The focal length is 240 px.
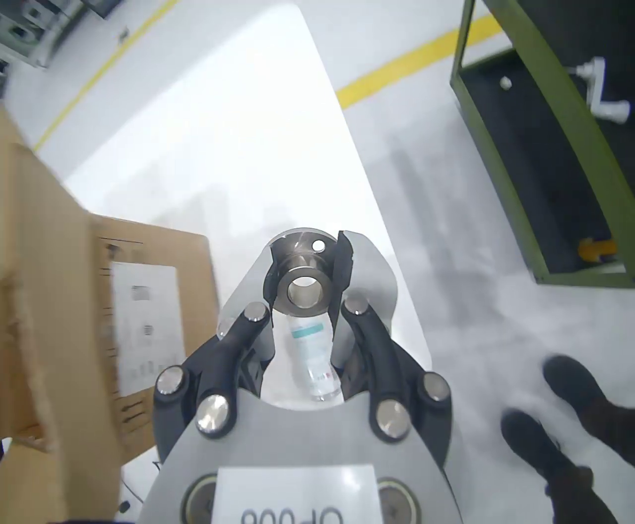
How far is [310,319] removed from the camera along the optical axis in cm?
26.2

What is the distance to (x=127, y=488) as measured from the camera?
0.420 metres

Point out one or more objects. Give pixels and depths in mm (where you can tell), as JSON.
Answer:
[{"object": "small metal sleeve", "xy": [302, 289]}, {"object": "teal label", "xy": [313, 347], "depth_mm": 256}]

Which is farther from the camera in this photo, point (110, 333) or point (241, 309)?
point (110, 333)

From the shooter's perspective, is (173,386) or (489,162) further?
(489,162)

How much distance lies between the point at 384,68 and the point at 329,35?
13.11 inches

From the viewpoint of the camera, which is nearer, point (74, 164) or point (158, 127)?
point (158, 127)

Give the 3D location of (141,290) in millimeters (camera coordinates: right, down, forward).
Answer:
(-179, 39, 252)

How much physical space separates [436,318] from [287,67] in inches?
31.50

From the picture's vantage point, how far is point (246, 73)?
357 millimetres

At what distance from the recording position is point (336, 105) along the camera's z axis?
0.981ft

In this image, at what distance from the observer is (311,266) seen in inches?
4.89

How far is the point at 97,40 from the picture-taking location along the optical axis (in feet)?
5.753

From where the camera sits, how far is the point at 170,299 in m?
0.282

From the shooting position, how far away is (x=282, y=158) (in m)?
0.324

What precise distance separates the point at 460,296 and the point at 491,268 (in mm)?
133

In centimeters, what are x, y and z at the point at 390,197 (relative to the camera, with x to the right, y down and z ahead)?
(29.9, -20.5, 86.6)

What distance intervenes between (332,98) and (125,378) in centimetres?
38.4
